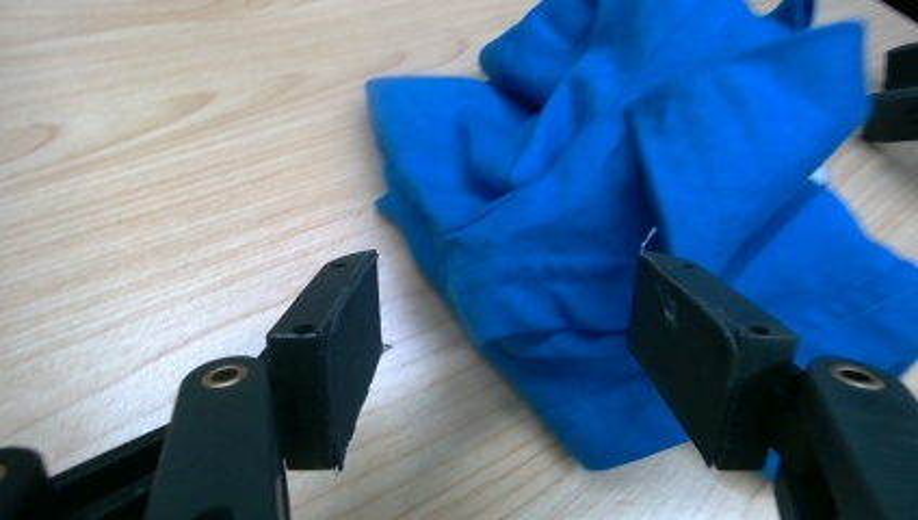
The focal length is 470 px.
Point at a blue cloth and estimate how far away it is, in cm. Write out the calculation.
Position in the image: (607, 196)
Edges: (429, 280), (827, 155)
Apparent span = sqrt((827 - 429)**2 + (280 - 155)**2) = 417 px
Real span ~ 10.3 cm
Depth = focal length * real span / apparent span = 470 * 10.3 / 417 = 11.6 cm
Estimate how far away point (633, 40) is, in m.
0.135
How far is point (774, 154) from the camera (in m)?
0.101
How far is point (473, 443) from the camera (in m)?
0.127
